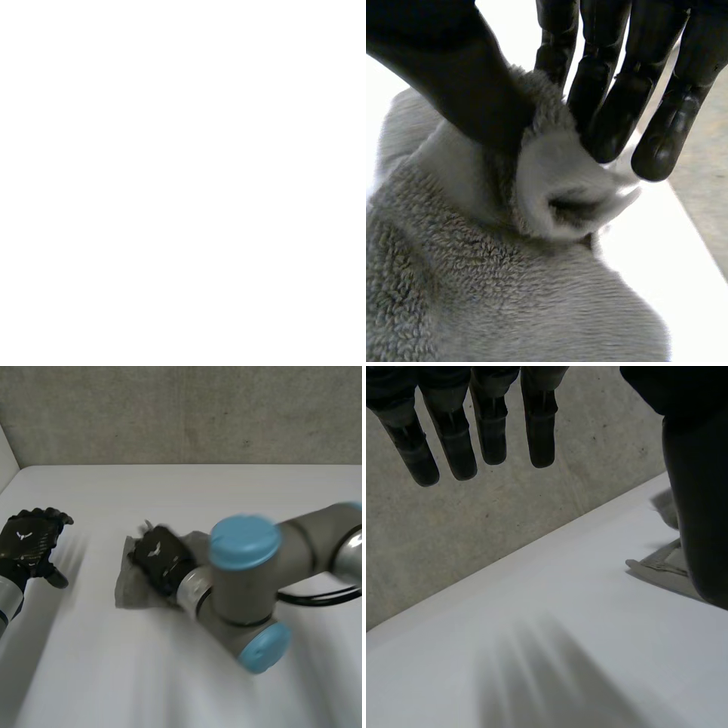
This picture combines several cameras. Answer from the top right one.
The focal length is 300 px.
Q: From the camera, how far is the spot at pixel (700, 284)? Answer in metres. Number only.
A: 0.465
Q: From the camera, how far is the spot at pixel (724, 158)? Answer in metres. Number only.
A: 0.598
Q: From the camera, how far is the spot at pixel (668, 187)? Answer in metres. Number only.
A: 0.645
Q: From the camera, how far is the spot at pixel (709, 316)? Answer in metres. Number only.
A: 0.424
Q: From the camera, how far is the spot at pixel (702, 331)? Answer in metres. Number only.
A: 0.389
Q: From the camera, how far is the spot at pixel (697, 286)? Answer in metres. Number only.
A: 0.456
